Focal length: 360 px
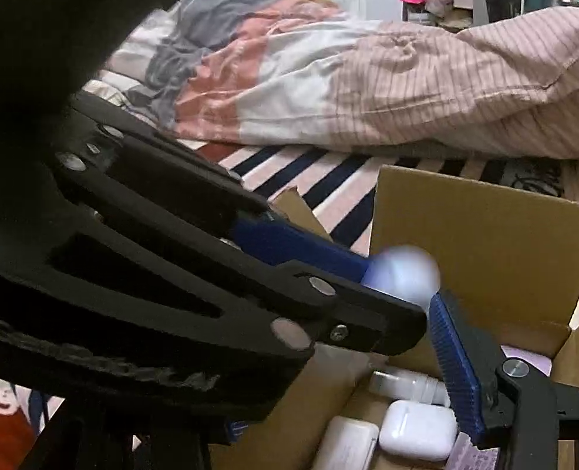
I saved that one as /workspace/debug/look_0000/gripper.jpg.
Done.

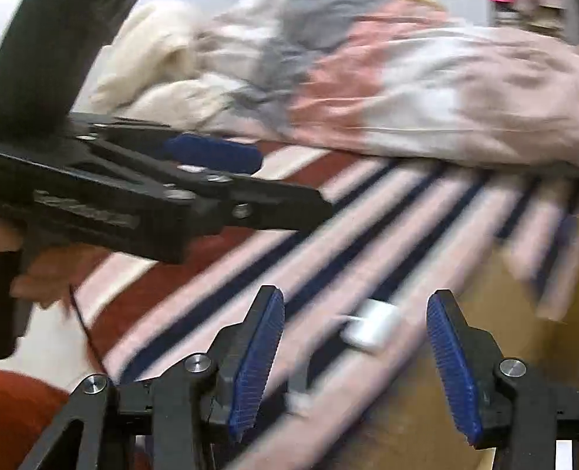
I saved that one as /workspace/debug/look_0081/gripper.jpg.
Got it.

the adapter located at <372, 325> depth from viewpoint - 12.5 in
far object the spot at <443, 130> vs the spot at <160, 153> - the spot at <443, 130>
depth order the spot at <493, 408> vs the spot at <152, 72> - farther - the spot at <152, 72>
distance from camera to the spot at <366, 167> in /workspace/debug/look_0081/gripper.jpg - 21.3 in
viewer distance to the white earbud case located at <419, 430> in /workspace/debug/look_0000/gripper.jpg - 7.8 in
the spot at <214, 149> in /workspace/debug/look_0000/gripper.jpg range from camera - 23.3 in
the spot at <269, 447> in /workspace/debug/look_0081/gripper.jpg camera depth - 10.1 in
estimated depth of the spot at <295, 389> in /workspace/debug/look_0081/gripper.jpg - 11.6 in
